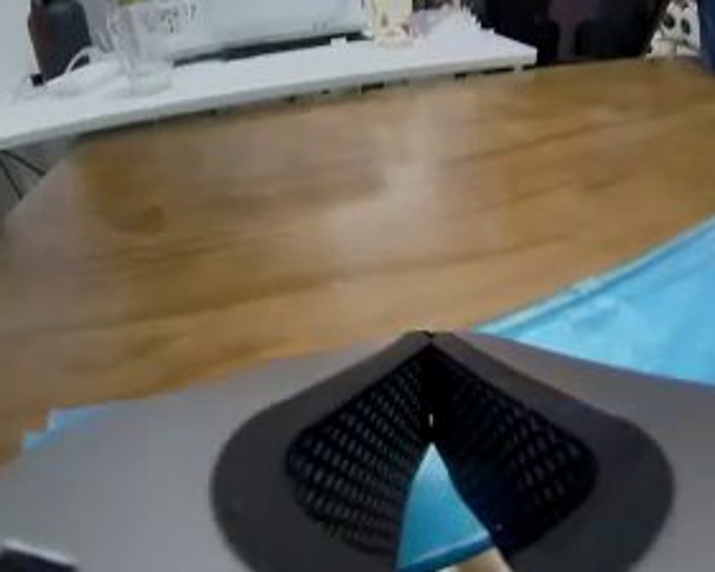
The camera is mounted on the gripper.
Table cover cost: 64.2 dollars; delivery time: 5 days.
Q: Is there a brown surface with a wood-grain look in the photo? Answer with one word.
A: Yes
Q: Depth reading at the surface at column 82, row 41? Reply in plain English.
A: Its depth is about 64.2 cm.
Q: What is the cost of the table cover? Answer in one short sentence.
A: The table cover costs 64.2 dollars.
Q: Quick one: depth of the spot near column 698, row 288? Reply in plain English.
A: Maybe 18.2 cm.
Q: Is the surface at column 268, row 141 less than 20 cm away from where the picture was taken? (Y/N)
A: N
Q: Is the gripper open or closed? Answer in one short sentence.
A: The gripper is closed, with its fingertips touching.
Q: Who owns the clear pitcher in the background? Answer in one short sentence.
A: I can't tell from the photo who owns the clear pitcher.
